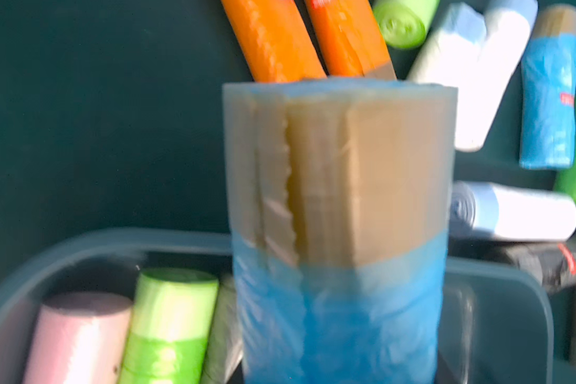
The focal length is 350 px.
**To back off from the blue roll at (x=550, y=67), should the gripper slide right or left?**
left

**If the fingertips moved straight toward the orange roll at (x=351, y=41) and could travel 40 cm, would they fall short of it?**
No

